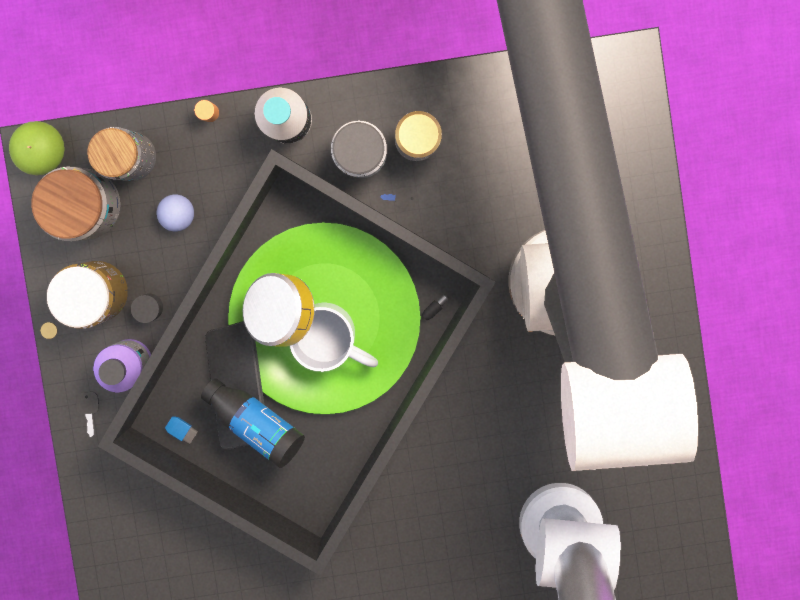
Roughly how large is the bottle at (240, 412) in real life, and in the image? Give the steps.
Real size ≈ 13.4 cm
Edges: (206, 386), (295, 454)
Size in pixels = √((295 - 206)² + (454 - 386)²) = 112 px
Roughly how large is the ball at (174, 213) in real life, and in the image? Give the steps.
Real size ≈ 4.3 cm
Edges: (157, 213), (193, 213)
Size in pixels = 193 - 157 = 36 px
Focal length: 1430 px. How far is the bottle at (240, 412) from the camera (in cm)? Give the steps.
Distance from the camera = focal length × real size / size in pixels = 1430 × 13.4 / 112 = 171.1 cm
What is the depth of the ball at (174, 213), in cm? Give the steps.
Distance from the camera = focal length × real size / size in pixels = 1430 × 4.3 / 36 = 170.8 cm
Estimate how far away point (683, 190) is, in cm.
268.7
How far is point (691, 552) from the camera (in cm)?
179.9
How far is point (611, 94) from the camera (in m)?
1.761
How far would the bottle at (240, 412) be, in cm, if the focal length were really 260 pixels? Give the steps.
Distance from the camera = focal length × real size / size in pixels = 260 × 13.4 / 112 = 31.1 cm
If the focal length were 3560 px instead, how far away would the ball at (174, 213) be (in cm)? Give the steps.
Distance from the camera = focal length × real size / size in pixels = 3560 × 4.3 / 36 = 425.2 cm
